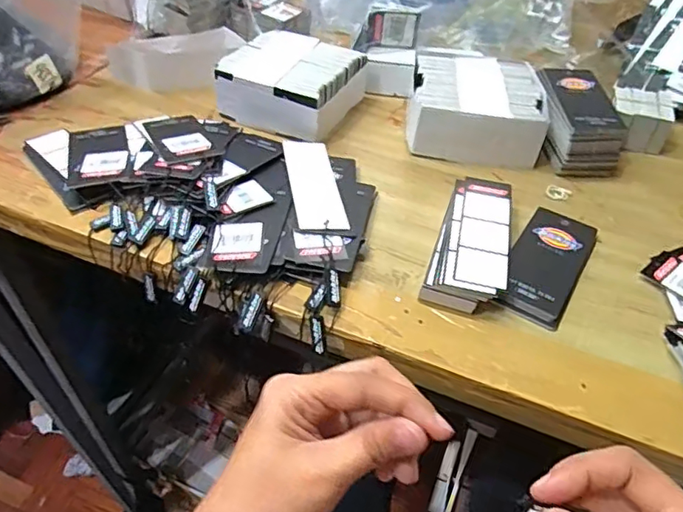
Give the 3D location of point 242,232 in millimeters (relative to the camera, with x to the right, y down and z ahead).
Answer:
(-73, -18, 394)

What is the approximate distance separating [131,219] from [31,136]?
0.534 ft

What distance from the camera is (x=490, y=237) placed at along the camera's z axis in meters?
0.394

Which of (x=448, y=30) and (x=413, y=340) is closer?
(x=413, y=340)

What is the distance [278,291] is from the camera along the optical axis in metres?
0.374

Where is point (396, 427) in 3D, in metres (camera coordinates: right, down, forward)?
(0.022, 0.069, 0.216)

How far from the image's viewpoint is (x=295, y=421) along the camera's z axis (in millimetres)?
221

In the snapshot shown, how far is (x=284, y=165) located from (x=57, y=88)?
0.285 meters

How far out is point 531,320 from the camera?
0.370 metres

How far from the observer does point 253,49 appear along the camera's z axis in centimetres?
52.7

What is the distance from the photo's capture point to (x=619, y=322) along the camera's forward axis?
372 mm

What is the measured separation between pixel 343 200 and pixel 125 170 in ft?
0.581

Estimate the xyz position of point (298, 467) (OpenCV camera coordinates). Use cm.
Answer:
(-1.7, 8.4, 21.2)

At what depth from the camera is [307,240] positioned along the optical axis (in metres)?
0.394

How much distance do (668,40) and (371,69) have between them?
308 millimetres

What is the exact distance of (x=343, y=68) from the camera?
513 millimetres

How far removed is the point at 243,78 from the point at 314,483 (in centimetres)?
38.7

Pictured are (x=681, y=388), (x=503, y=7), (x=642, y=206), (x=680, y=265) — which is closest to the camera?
(x=681, y=388)

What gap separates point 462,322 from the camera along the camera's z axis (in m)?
0.368

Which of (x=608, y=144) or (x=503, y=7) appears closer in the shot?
(x=608, y=144)

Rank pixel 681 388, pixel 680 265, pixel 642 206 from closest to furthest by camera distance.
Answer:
pixel 681 388 → pixel 680 265 → pixel 642 206

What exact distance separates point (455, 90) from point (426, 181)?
91 mm

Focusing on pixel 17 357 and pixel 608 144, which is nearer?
pixel 608 144
